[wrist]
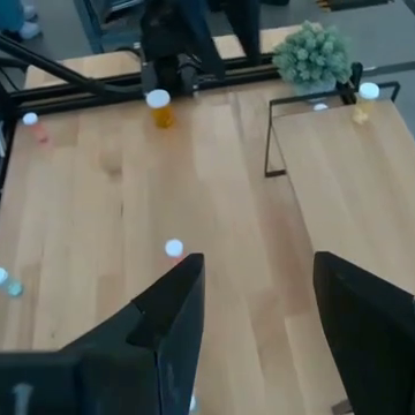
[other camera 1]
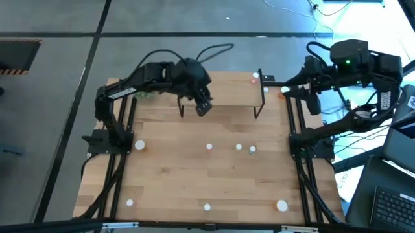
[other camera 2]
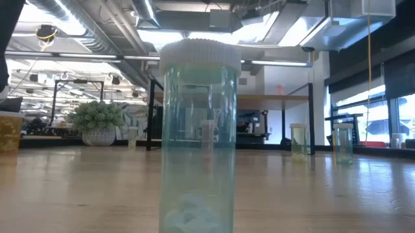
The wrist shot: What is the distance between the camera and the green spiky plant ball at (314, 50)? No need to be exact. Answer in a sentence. Looking through the camera, the green spiky plant ball at (314, 50) is about 707 mm away.
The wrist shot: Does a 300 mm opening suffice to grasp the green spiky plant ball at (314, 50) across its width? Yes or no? Yes
